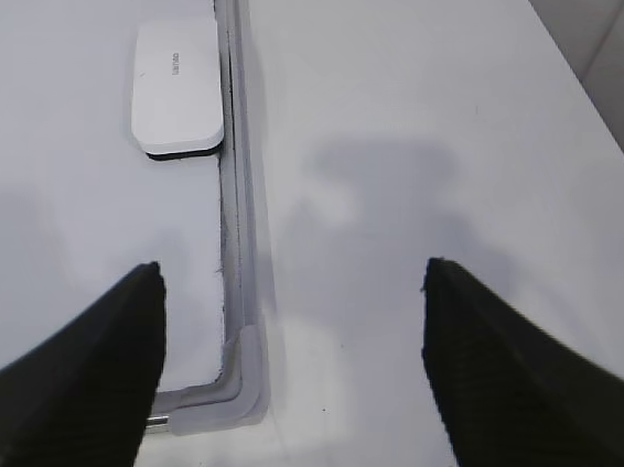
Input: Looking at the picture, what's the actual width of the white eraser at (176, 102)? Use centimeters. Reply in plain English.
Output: The width across the white eraser at (176, 102) works out to 6.0 centimeters.
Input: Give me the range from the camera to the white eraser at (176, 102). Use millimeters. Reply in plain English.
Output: The distance from the camera to the white eraser at (176, 102) is 371 millimeters.
